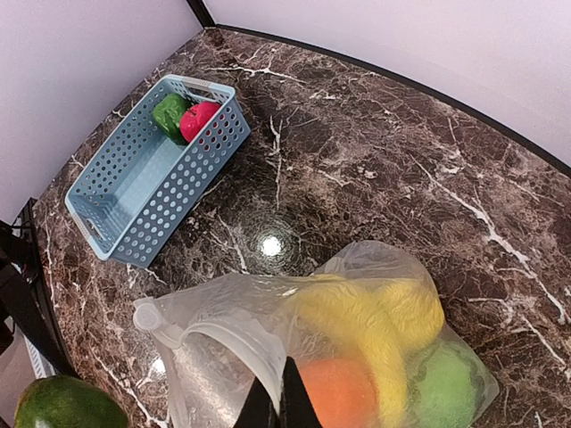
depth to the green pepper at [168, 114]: 18.6 inches.
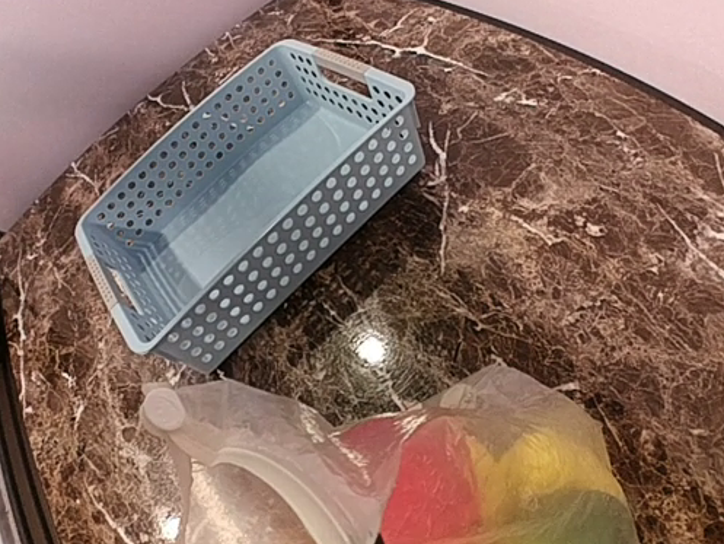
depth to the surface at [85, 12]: 23.8 inches.
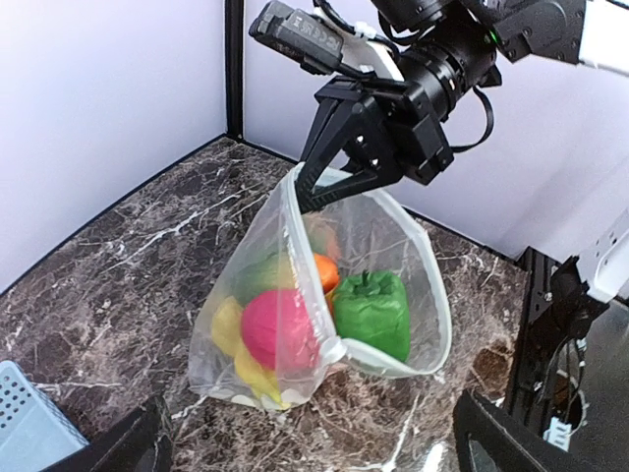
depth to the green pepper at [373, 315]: 10.6 inches.
